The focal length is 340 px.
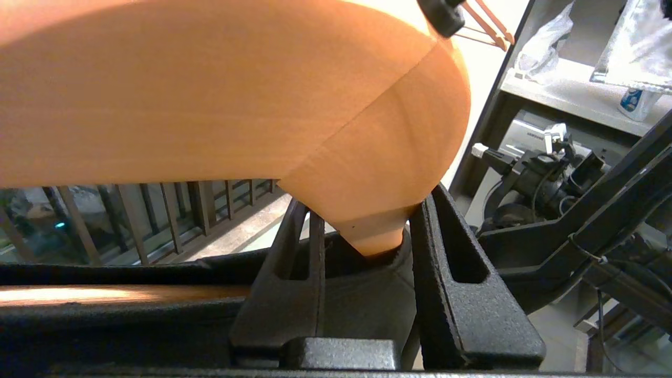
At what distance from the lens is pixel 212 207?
1373mm

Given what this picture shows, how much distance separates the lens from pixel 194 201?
1310mm

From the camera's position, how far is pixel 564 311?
5.254 feet

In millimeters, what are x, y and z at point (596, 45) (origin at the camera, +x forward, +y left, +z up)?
(1679, -1274, 725)

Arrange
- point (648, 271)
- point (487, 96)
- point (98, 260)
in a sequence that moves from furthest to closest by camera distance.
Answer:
point (487, 96) → point (98, 260) → point (648, 271)

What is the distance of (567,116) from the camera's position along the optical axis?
1381 millimetres

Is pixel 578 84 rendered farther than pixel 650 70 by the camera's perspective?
Yes

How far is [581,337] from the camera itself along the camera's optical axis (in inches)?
60.76

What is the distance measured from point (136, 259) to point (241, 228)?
0.437 m

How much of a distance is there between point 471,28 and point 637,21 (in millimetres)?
430

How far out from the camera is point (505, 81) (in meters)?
1.468

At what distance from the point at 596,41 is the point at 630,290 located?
1686 mm

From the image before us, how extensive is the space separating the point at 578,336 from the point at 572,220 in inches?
64.39

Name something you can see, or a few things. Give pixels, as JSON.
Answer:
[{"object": "orange wooden hanger", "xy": [236, 95]}, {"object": "black garment", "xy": [362, 300]}]

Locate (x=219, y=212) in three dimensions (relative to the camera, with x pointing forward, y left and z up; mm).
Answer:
(1429, 493, -81)

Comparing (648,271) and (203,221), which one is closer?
(648,271)

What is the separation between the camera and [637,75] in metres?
0.650

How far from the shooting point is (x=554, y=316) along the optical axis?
157.6 cm
